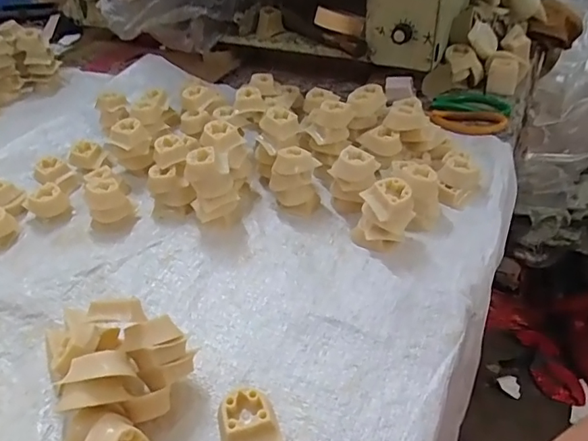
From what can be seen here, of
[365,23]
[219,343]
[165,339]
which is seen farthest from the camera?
[365,23]

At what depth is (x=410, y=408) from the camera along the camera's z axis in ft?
1.204

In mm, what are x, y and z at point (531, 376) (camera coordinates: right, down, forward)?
(550, 362, 1192)

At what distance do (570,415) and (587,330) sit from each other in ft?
0.663

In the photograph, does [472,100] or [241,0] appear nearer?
[472,100]

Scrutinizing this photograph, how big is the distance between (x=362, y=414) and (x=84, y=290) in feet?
0.896

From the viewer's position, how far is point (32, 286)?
466 millimetres

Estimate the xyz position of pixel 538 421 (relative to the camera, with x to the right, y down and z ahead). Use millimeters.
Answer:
(519, 428, 1093)

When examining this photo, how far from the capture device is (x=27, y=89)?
0.844 metres

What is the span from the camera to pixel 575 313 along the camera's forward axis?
1.276 meters

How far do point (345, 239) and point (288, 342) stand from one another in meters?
0.137

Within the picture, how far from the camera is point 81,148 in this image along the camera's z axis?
62.8 cm

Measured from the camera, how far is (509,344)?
4.199 ft

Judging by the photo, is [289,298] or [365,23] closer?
[289,298]

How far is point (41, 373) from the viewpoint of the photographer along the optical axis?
1.311 feet

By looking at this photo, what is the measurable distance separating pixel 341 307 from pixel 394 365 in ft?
0.225

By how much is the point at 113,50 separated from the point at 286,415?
2.648ft

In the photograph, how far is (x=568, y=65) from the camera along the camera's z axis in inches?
44.65

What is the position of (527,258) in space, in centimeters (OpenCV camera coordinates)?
(60.6, 9.9, 133.9)

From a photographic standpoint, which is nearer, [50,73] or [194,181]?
[194,181]

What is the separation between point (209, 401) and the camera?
378 mm

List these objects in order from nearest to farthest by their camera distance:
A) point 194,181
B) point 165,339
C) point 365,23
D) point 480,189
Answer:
1. point 165,339
2. point 194,181
3. point 480,189
4. point 365,23

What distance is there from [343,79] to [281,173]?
1.243 ft
